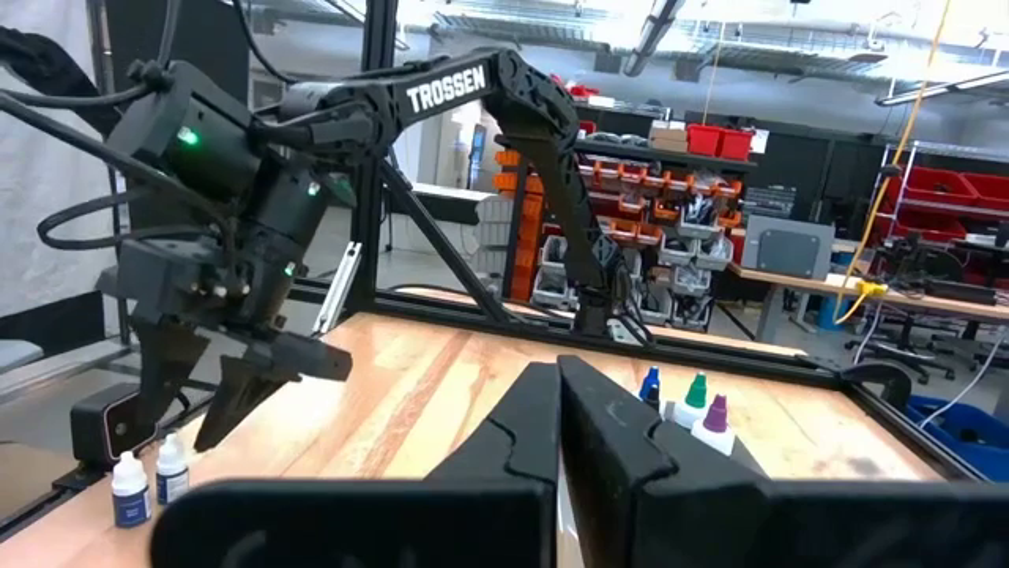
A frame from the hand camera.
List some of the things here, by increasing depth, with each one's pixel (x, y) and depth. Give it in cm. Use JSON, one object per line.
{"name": "cardboard box", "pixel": [27, 474], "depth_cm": 36.7}
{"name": "red plastic bin", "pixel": [733, 144], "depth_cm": 217.9}
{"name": "gray metal box", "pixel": [773, 245], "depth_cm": 219.0}
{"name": "red plastic bin", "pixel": [702, 139], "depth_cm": 220.1}
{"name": "cardboard box", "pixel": [673, 131], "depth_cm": 222.5}
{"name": "blue plastic bin", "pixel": [978, 437], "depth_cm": 226.1}
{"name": "black office chair", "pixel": [908, 262], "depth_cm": 243.5}
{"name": "red plastic bin", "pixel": [932, 227], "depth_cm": 325.5}
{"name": "red plastic bin", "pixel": [932, 185], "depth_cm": 333.2}

